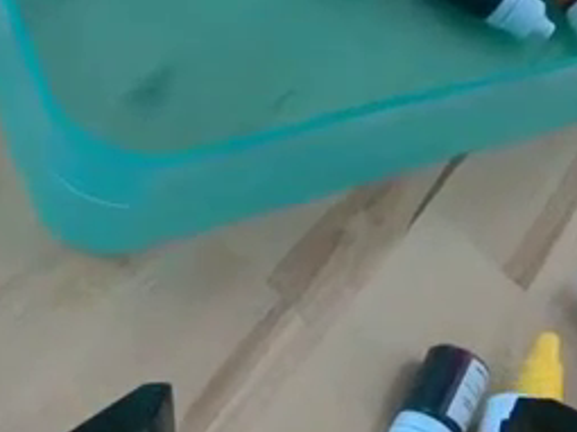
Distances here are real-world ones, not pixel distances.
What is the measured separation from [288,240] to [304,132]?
6.3 centimetres

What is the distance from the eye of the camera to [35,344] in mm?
177

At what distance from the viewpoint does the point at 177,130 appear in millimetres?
216

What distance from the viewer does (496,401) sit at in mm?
201

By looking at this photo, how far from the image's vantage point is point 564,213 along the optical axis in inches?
10.37

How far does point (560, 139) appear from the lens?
0.277 meters

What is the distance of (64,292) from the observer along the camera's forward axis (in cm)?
18.5

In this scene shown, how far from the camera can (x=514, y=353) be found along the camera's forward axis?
230 millimetres

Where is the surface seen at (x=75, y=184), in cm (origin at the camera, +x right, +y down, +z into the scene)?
(-4.3, -0.6, 14.9)

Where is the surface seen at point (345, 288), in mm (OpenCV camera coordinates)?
(17, 22, 216)

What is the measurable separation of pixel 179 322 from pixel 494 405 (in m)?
0.090

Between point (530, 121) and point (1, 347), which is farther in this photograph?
point (530, 121)

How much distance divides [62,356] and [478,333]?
126 millimetres

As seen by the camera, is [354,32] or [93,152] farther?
[354,32]

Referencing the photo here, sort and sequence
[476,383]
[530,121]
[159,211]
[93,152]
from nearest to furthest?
[93,152], [159,211], [476,383], [530,121]

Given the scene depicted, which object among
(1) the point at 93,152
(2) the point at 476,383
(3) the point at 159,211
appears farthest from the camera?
(2) the point at 476,383

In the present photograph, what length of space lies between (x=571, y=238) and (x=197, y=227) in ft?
0.451

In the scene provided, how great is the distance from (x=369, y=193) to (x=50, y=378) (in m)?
0.112

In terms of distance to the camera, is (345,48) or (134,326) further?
(345,48)

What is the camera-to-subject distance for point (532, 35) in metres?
0.287

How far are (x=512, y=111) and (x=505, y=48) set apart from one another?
0.232 ft

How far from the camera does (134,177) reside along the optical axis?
0.139m

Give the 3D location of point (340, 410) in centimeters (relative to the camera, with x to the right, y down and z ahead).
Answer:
(1.4, 5.4, 20.0)
